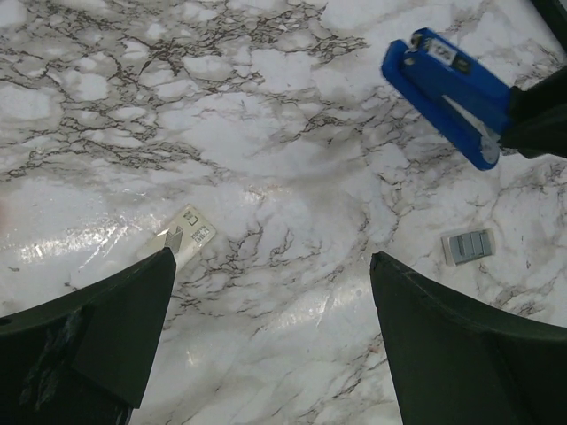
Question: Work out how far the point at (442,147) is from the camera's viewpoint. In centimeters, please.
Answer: About 36.6 centimeters

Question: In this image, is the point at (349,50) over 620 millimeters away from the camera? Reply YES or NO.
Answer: NO

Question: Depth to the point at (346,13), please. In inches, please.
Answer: About 13.5 inches

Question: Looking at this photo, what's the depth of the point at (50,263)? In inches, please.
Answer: About 9.4 inches

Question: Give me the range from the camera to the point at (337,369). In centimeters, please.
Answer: About 30.2 centimeters

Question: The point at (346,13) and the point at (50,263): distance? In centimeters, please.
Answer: About 34.0 centimeters

